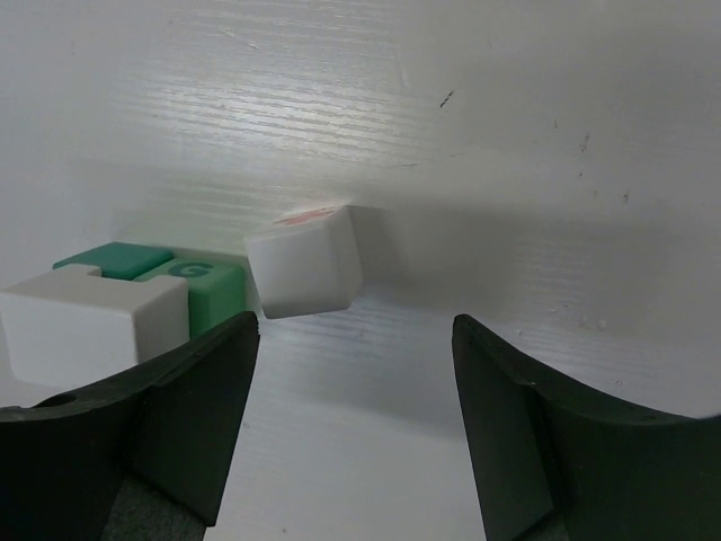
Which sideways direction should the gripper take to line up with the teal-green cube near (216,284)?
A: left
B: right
A

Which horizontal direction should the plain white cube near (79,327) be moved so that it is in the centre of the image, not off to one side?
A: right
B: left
A

